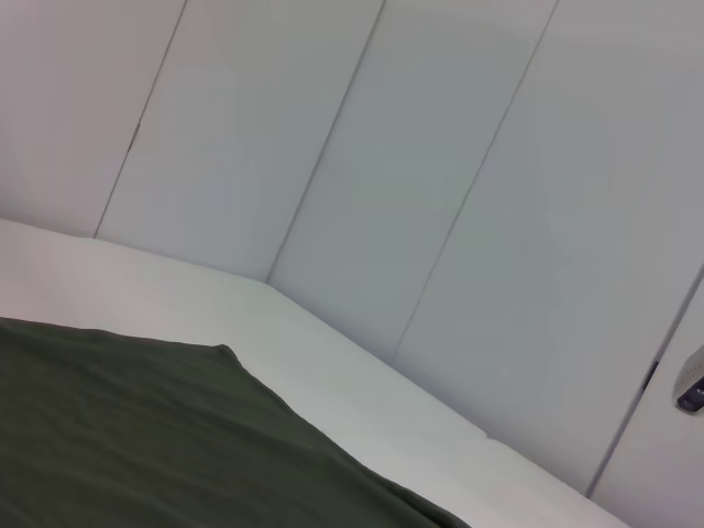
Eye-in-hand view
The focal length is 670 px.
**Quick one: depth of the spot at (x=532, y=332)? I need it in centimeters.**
Approximately 99.6 cm

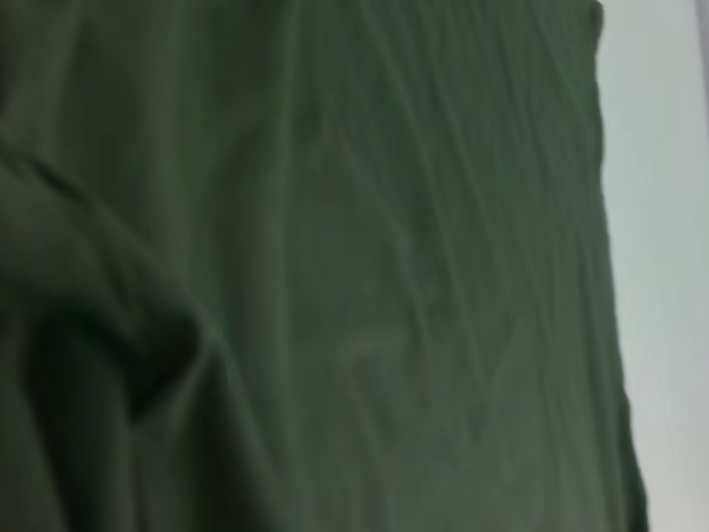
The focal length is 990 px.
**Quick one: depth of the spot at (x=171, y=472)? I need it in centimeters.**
Approximately 23.0 cm

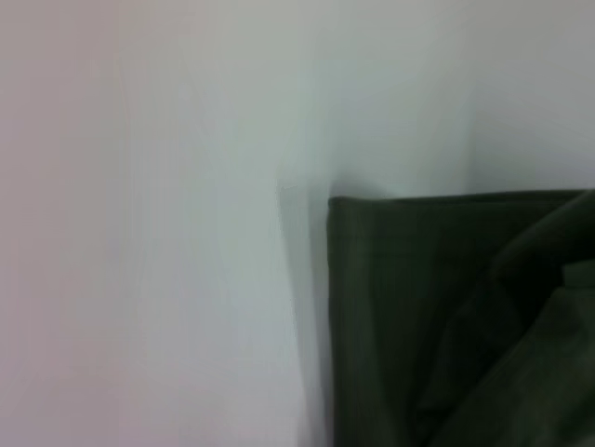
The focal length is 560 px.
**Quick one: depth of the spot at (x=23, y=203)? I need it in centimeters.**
Approximately 17.3 cm

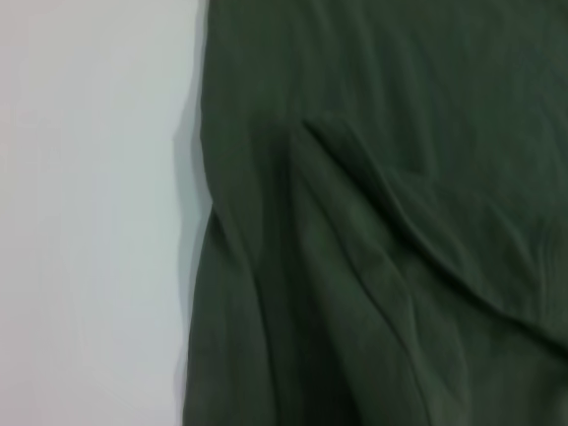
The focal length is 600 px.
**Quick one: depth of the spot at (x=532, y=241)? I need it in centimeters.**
Approximately 31.0 cm

